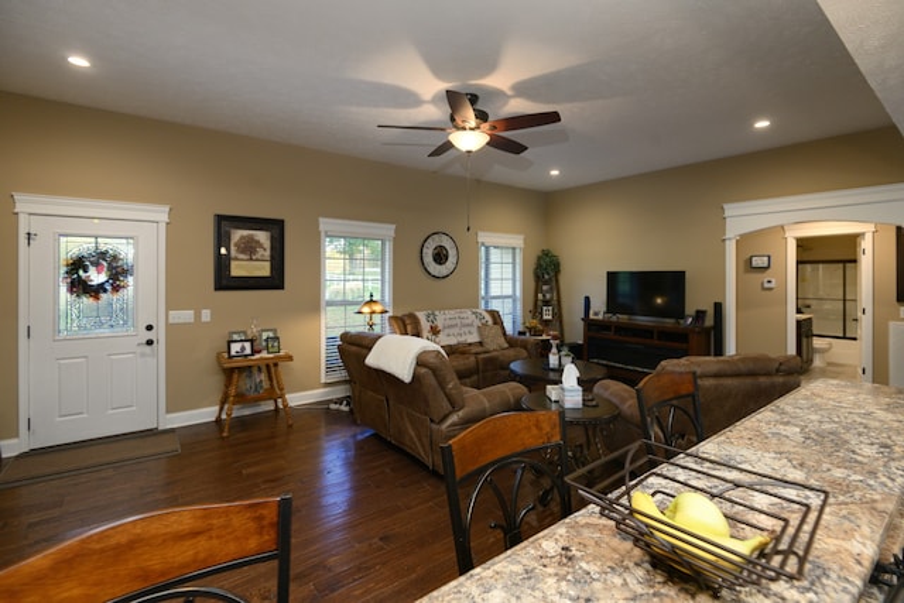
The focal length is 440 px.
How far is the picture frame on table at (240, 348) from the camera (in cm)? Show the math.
Endpoints: (227, 348), (253, 348)
Real size ~ 27.1 cm
Size in the image = 253 - 227 = 26 px
Depth = focal length * real size / size in the image = 440 * 27.1 / 26 = 458.6 cm
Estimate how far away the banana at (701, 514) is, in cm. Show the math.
Endpoints: (665, 509), (730, 535)
Real size ~ 11.7 cm
Size in the image = sqrt((730 - 665)**2 + (535 - 509)**2) = 70 px
Depth = focal length * real size / size in the image = 440 * 11.7 / 70 = 73.5 cm
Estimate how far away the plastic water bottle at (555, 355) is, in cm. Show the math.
Endpoints: (554, 340), (554, 369)
Real size ~ 28.9 cm
Size in the image = 369 - 340 = 29 px
Depth = focal length * real size / size in the image = 440 * 28.9 / 29 = 438.5 cm
